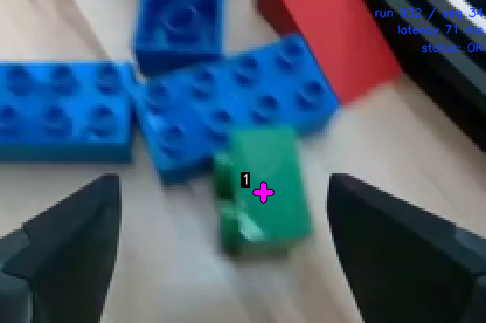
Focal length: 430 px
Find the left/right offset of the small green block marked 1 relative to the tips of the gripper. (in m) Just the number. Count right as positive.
+0.011
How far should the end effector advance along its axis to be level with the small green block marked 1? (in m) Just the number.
0.007
